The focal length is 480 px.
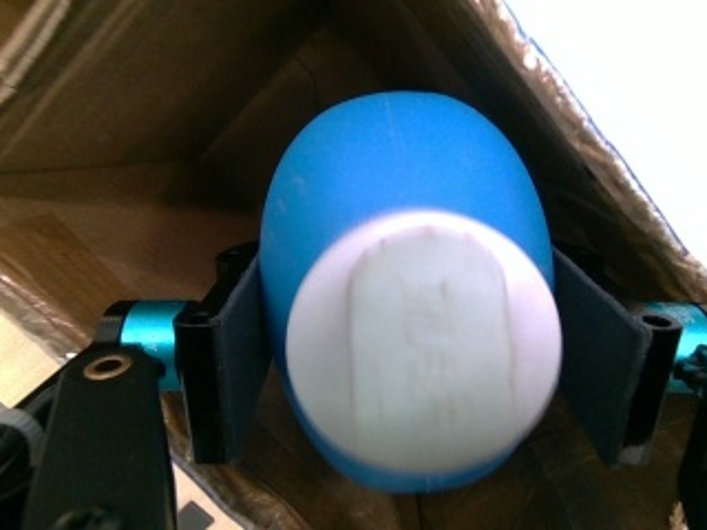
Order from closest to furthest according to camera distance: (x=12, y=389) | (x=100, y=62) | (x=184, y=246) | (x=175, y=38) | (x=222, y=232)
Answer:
(x=100, y=62) → (x=175, y=38) → (x=184, y=246) → (x=222, y=232) → (x=12, y=389)

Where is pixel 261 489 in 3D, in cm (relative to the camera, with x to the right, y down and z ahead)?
(-2.0, 4.9, 10.5)

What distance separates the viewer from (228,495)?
0.087 metres

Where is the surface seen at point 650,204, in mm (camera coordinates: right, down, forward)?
(48, -10, 76)

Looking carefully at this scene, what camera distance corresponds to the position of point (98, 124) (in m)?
0.122

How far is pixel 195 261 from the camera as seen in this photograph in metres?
0.156

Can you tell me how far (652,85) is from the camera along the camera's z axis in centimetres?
22.8

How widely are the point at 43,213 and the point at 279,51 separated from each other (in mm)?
132

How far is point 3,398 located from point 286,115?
0.833 ft

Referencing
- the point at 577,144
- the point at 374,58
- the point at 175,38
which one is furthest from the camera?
the point at 374,58

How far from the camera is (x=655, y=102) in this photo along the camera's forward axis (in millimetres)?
230

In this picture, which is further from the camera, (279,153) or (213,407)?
(279,153)

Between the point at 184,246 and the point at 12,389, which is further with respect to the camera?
the point at 12,389

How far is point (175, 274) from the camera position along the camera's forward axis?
0.137 meters

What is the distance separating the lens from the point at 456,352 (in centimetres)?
6.4

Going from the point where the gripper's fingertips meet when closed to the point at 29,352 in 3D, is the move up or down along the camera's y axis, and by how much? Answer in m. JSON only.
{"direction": "down", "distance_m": 0.046}

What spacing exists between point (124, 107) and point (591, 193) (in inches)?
4.54

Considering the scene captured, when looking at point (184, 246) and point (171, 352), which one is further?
point (184, 246)

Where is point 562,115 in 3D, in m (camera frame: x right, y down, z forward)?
(0.033, -0.024, 0.075)

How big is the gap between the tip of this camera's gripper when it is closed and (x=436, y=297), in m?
0.050

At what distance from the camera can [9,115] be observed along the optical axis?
3.46 inches

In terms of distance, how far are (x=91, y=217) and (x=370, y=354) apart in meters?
0.095

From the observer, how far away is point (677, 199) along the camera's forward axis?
23.9 centimetres

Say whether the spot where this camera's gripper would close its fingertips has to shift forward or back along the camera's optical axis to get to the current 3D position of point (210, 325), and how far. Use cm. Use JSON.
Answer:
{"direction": "back", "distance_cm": 3.9}

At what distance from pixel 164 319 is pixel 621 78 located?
0.241 metres

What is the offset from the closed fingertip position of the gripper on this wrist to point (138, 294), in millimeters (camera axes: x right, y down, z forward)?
(-64, 0, 4)

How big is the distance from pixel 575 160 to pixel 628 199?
11mm
